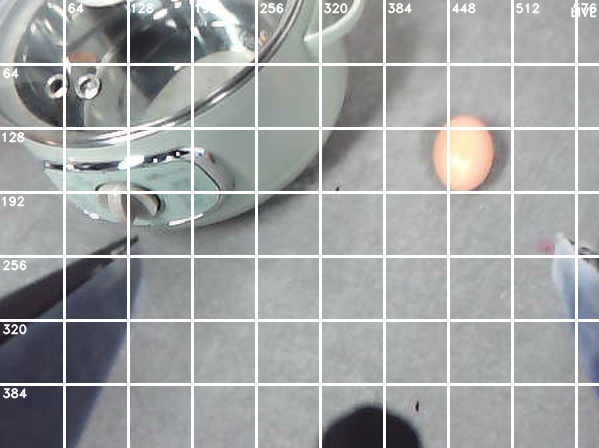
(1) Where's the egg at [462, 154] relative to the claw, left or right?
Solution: Right
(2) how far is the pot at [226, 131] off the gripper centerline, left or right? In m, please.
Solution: Left by 0.084 m
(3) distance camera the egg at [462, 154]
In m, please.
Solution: 0.415 m
